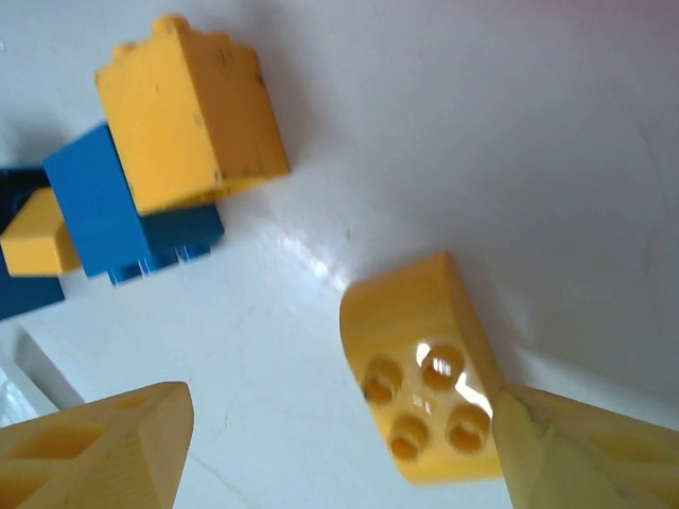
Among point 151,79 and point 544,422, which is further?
point 151,79

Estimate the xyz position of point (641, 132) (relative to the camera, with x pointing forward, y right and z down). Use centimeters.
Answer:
(8.8, 6.5, -2.6)

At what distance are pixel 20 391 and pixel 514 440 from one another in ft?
0.756

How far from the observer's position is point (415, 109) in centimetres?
10.7

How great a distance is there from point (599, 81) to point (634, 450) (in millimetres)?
74

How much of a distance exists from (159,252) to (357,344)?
0.061m

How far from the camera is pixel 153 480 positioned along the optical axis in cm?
7.7

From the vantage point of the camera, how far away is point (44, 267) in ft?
0.451

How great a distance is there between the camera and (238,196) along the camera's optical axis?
0.136m

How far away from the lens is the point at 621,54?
8.7cm

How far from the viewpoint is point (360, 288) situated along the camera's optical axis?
11.8cm

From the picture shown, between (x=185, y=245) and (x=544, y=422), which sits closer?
(x=544, y=422)

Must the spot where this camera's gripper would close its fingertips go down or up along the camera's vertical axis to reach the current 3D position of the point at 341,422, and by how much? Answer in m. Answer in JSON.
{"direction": "down", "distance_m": 0.023}

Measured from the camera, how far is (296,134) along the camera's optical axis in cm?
12.2

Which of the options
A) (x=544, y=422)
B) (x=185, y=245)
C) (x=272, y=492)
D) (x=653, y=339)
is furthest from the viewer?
(x=272, y=492)

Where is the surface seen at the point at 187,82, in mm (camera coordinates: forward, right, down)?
(96, -35, -40)

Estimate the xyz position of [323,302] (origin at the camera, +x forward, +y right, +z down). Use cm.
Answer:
(13.1, -0.5, 1.5)

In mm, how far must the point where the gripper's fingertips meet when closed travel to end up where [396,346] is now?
19

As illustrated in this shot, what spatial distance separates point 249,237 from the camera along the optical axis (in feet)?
0.451

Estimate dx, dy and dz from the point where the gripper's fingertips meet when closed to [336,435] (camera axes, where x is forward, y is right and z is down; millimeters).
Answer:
(47, -2, 28)

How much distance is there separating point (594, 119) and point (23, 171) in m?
0.181

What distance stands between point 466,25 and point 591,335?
0.081m

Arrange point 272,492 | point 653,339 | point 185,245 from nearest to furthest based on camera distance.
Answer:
point 653,339
point 185,245
point 272,492

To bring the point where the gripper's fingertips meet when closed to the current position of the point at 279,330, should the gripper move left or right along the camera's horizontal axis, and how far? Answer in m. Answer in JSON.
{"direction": "left", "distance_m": 0.021}

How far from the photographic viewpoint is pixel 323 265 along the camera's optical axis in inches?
5.06

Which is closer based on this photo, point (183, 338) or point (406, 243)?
point (406, 243)

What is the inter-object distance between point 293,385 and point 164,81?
0.332ft
